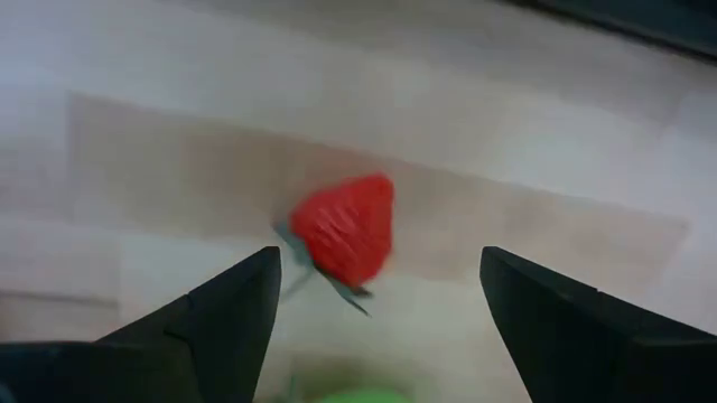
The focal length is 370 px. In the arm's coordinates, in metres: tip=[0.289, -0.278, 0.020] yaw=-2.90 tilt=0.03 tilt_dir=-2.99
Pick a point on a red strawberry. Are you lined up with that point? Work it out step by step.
Red strawberry: pixel (345, 228)
Going straight down, the gripper lands at: (392, 263)
Offset right in the image: about -0.013 m
Offset up in the image: about 0.013 m
Image right, in the arm's axes = (cos(yaw), sin(yaw)) = (cos(-2.90), sin(-2.90)) = (-0.971, -0.239)
Image up, in the arm's axes = (-sin(yaw), cos(yaw)) = (0.239, -0.971)
Move = offset right * image right + offset up * image up = -0.013 * (-0.971, -0.239) + 0.013 * (0.239, -0.971) = (0.016, -0.010) m
Target = tip + move = (0.289, -0.278) + (0.016, -0.010) = (0.305, -0.288) m
Length of the move = sqrt(0.016^2 + (-0.010)^2) = 0.019 m
Lined up (within 0.02 m)? 0.019 < 0.02, so yes
